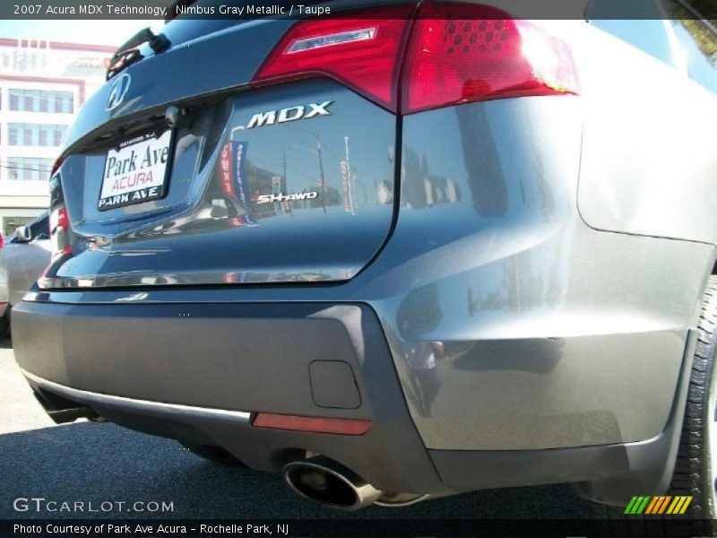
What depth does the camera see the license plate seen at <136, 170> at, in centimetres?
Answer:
Approximately 254.2 centimetres.
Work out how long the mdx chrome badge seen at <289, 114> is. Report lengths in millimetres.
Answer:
Approximately 185 millimetres.
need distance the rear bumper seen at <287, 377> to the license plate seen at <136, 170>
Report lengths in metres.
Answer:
Approximately 0.780 metres.
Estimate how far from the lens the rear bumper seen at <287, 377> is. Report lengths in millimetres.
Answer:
Approximately 2045 millimetres.
